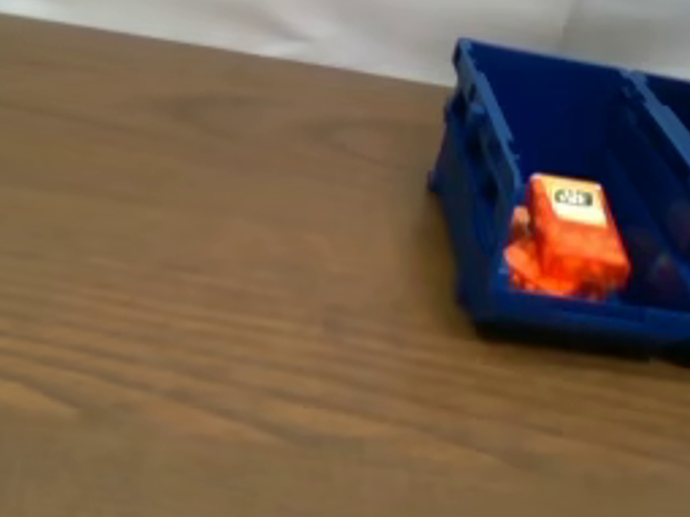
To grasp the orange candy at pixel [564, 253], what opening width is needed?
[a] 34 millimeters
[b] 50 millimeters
b
